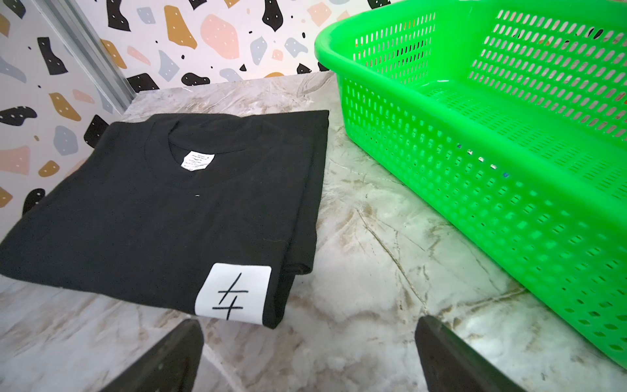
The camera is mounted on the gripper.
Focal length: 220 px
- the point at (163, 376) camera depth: 3 inches
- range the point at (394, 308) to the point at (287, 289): 3 inches
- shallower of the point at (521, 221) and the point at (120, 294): the point at (521, 221)
